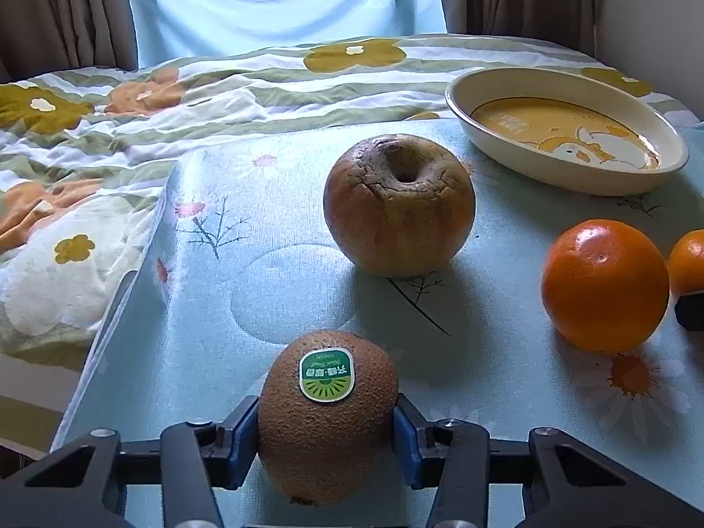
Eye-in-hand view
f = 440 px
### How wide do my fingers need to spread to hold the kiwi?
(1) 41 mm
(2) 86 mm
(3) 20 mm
(1)

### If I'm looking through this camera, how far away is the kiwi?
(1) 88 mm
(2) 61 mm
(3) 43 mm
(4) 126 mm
(4)

